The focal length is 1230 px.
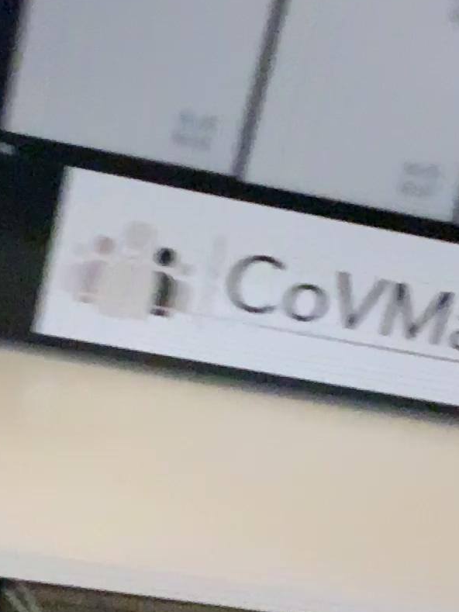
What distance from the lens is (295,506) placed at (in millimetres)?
1036

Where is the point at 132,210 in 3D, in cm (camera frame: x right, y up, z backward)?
(-9, 9, -115)

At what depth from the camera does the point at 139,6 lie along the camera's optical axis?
3.60 feet

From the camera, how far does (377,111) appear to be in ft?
3.80

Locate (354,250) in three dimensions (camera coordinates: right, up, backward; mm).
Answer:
(122, 54, -1197)

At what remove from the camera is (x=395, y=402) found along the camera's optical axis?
50.3 inches

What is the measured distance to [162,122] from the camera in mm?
1137

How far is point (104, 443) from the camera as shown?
1.06 meters

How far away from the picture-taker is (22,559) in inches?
35.1

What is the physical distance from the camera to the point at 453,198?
1.19 meters

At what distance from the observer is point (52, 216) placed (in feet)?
3.76
